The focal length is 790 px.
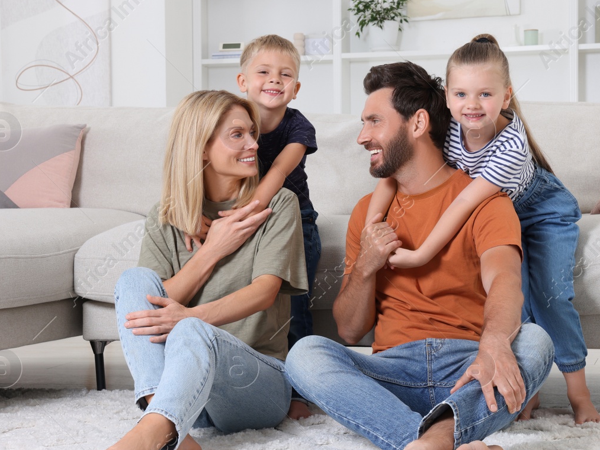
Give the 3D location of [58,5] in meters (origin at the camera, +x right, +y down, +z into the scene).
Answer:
(-1.36, -1.24, 4.63)

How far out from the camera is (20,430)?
5.42 feet

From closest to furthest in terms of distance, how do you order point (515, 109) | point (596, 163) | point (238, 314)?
point (238, 314) → point (515, 109) → point (596, 163)

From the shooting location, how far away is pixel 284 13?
15.8 feet

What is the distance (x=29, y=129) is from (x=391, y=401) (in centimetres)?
186

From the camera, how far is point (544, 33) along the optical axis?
433cm

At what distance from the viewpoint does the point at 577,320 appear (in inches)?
64.4

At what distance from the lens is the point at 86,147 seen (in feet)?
8.87

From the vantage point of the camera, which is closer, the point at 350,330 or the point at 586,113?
the point at 350,330

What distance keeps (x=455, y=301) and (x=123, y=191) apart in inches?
58.2

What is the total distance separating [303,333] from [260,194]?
38cm

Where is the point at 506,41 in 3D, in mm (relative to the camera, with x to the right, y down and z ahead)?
(1165, -1036, 4415)

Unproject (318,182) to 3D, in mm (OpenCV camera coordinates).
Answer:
(59, -132, 2439)

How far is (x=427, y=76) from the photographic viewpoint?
1621mm

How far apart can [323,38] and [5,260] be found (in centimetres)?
315

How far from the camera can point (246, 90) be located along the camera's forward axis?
74.3 inches

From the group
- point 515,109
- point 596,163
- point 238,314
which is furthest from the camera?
point 596,163

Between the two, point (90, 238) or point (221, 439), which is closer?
point (221, 439)

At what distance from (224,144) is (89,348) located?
5.85ft

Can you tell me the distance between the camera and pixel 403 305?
150 cm

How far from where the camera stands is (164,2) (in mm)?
4452

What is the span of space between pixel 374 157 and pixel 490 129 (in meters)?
0.25
